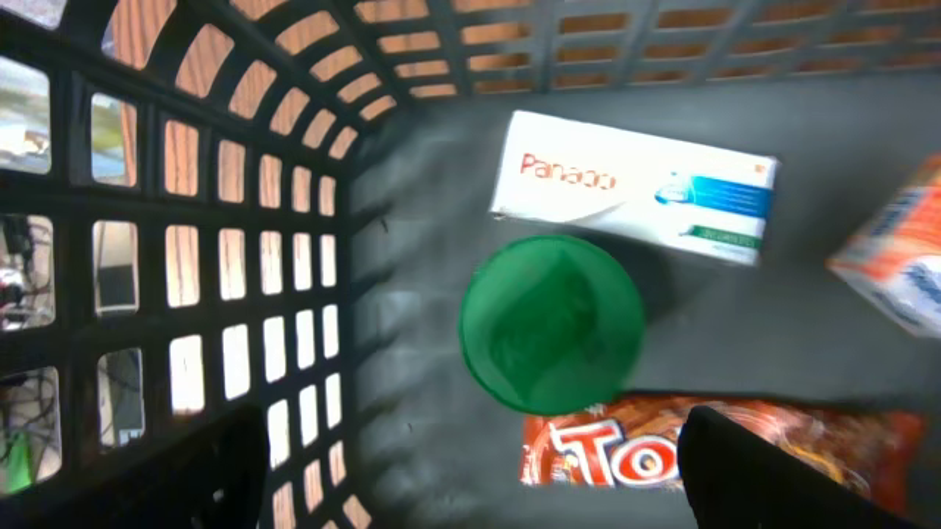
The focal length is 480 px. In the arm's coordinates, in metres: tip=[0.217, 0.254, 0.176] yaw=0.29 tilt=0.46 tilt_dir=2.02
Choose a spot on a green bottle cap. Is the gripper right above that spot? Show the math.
Green bottle cap: pixel (552, 324)
Going straight down, the gripper lands at: (487, 363)
Offset right in the picture ~ 0.022 m
Offset up in the picture ~ 0.014 m
Picture right, in the arm's axes = (cos(yaw), sin(yaw)) = (cos(0.29), sin(0.29)) = (0.958, 0.286)
Picture up, in the arm's axes = (-sin(yaw), cos(yaw)) = (-0.286, 0.958)
Move = offset right * picture right + offset up * picture up = 0.022 * (0.958, 0.286) + 0.014 * (-0.286, 0.958) = (0.017, 0.020) m
Target = tip + move = (0.217, 0.254) + (0.017, 0.020) = (0.234, 0.274) m
Distance to move = sqrt(0.017**2 + 0.020**2) = 0.026 m
Lined up (within 0.02 m)? 0.026 >= 0.02, so no
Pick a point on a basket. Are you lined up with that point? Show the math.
Basket: pixel (221, 221)
Going straight down, the gripper lands at: (487, 363)
Offset right in the picture ~ -0.091 m
Offset up in the picture ~ 0.048 m
Picture right, in the arm's axes = (cos(yaw), sin(yaw)) = (cos(0.29), sin(0.29)) = (0.958, 0.286)
Picture up, in the arm's axes = (-sin(yaw), cos(yaw)) = (-0.286, 0.958)
Move = offset right * picture right + offset up * picture up = -0.091 * (0.958, 0.286) + 0.048 * (-0.286, 0.958) = (-0.101, 0.020) m
Target = tip + move = (0.217, 0.254) + (-0.101, 0.020) = (0.116, 0.274) m
Distance to move = sqrt((-0.101)**2 + 0.020**2) = 0.103 m
Lined up (within 0.02 m)? 0.103 >= 0.02, so no
